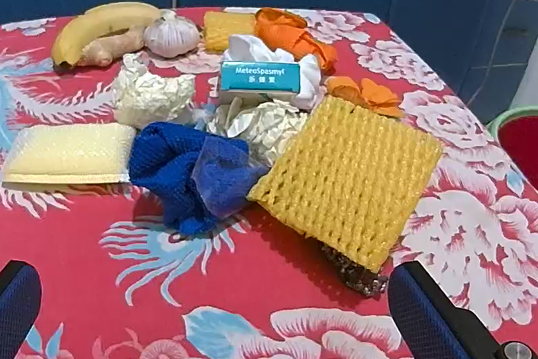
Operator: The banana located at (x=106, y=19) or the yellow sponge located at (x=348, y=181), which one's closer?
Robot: The closer one is the yellow sponge.
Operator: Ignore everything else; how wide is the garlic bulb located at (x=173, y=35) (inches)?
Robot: That'd be about 1.9 in.
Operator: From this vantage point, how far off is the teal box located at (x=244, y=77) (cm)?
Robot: It's about 24.9 cm away.
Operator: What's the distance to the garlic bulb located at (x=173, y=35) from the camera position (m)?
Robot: It's about 0.389 m away.
